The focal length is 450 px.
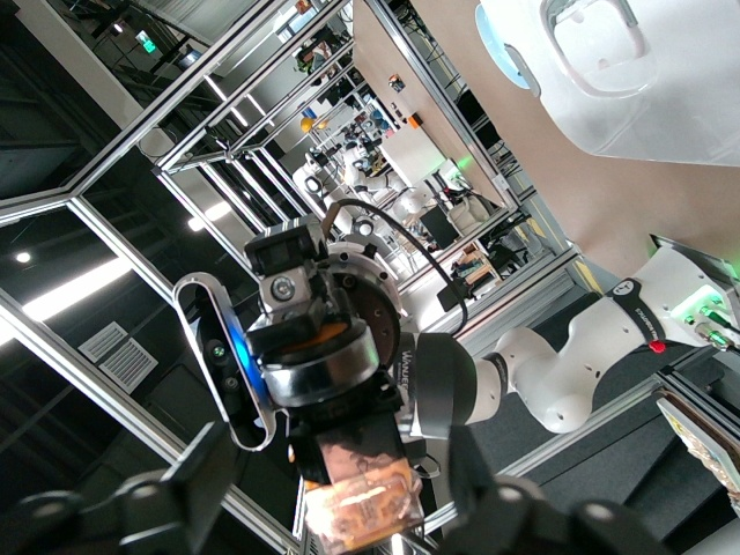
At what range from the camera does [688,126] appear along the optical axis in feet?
1.014

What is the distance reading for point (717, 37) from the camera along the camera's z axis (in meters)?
0.239

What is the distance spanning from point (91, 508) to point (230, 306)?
18.6 cm

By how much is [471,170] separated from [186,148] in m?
1.397

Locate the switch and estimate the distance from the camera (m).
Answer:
[361, 491], 0.250 m

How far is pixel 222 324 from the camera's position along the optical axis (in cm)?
28.0

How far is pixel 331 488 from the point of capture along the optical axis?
25.1 centimetres

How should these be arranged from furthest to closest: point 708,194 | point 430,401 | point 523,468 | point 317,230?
point 523,468 → point 708,194 → point 430,401 → point 317,230

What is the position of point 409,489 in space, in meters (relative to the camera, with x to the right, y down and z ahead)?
(0.021, 0.119, 0.252)

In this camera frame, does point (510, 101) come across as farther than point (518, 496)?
Yes

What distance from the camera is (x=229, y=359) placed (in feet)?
0.928

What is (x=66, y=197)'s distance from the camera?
1.316 metres

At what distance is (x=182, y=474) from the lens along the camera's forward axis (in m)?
0.119

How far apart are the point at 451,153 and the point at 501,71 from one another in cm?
163.2

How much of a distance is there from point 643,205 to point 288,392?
82.5 centimetres

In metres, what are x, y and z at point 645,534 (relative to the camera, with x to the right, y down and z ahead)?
(0.058, 0.055, 0.095)

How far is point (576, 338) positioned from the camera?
847 millimetres

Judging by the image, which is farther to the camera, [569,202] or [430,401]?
[569,202]
